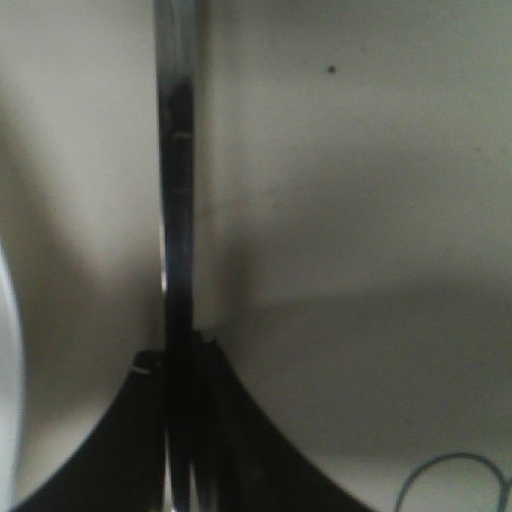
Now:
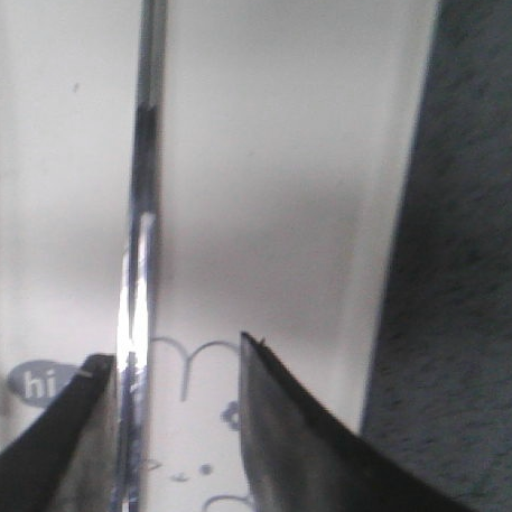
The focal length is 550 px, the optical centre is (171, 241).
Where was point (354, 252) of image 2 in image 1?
out of view
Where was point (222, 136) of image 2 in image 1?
out of view
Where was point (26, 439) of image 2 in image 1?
on the gripper
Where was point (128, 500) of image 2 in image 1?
out of view
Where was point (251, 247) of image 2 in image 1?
out of view
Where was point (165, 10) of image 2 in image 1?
out of view
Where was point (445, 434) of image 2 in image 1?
out of view
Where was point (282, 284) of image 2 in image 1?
out of view
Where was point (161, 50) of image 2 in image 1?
out of view
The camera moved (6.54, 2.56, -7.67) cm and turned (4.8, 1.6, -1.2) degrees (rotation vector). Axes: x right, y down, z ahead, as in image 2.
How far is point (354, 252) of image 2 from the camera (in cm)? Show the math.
In image 1: out of view, so can't triangulate
Estimated depth ≈ 19.7 cm
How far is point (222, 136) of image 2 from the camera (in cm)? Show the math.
In image 1: out of view, so can't triangulate
Estimated depth ≈ 19.3 cm
